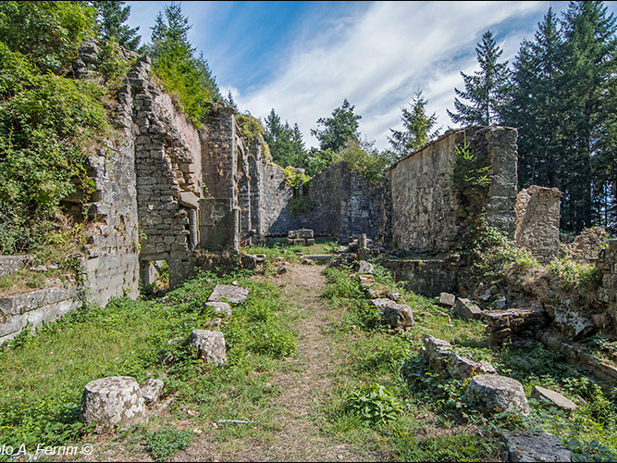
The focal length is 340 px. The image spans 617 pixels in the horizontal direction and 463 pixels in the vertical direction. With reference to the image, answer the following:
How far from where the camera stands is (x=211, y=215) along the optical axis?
10.2 metres

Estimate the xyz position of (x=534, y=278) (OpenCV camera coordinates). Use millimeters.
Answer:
(4943, 1022, 7185)

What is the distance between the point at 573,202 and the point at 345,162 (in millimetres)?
14930

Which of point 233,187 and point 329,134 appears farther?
point 329,134

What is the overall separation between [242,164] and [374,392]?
14.6 meters

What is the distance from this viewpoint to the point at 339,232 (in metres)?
21.2

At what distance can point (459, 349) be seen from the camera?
187 inches

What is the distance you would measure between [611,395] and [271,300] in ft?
20.1

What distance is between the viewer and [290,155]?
42.3 m

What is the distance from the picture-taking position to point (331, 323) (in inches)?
273

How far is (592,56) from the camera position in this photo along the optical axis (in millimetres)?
16127

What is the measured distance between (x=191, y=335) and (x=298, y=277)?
19.0 ft

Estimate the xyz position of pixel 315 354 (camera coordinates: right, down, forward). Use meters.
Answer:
(0.13, 2.02, 5.54)

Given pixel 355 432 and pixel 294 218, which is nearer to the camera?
pixel 355 432

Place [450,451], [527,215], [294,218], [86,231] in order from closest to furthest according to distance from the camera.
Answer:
1. [450,451]
2. [86,231]
3. [527,215]
4. [294,218]

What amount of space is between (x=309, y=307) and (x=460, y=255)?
15.9 feet

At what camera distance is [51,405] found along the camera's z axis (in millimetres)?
3461

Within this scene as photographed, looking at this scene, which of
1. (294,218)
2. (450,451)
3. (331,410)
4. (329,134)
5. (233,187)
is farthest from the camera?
(329,134)

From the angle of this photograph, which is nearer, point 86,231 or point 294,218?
point 86,231

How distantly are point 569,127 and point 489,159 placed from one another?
1634 centimetres

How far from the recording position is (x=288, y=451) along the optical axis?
10.1ft

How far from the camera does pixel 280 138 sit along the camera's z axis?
4527 cm

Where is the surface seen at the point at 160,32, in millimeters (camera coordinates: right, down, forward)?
(-5710, -7678, 13187)
